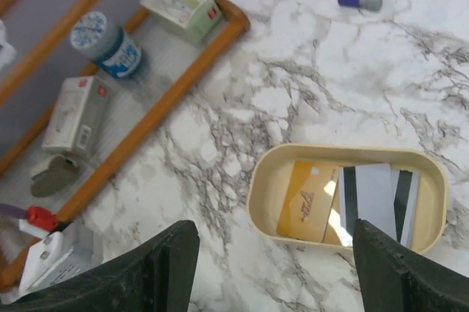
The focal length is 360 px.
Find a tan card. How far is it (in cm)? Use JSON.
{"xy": [302, 223], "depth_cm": 37.8}
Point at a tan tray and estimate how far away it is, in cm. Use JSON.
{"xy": [268, 182], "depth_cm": 39.9}
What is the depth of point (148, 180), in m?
0.47
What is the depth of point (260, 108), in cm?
45.5
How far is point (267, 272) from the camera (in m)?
0.39
